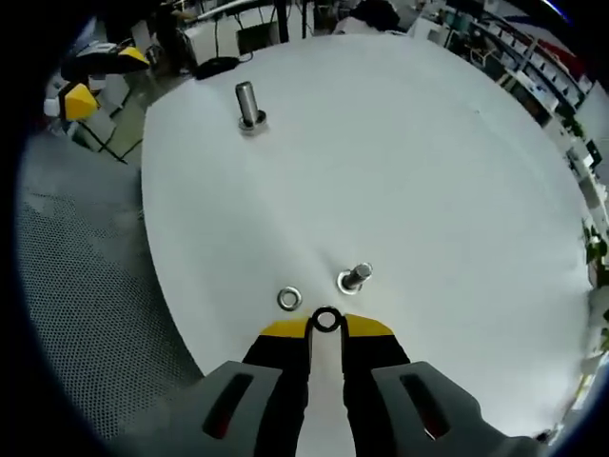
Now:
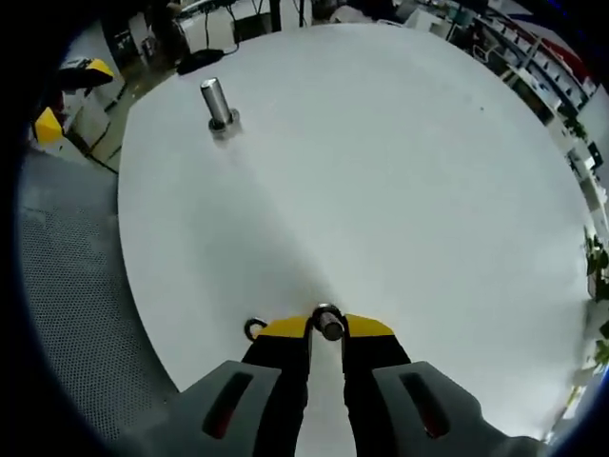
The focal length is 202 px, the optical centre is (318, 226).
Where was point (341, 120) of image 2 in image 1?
[356, 124]
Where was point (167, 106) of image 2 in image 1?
[189, 107]
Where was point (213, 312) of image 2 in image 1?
[247, 289]
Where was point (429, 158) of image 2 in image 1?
[433, 156]
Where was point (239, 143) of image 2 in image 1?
[268, 142]
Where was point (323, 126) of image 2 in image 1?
[341, 128]
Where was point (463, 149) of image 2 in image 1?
[463, 149]
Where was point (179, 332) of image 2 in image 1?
[208, 312]
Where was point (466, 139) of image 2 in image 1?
[465, 140]
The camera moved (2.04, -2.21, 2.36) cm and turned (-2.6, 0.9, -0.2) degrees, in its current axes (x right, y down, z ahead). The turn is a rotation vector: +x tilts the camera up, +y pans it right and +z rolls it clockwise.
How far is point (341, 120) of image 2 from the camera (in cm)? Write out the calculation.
In image 1: (356, 124)
Lens distortion: too large to triangulate
Depth ≈ 19.7 cm
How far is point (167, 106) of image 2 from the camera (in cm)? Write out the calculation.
In image 1: (189, 107)
Lens distortion: too large to triangulate
Depth ≈ 22.3 cm
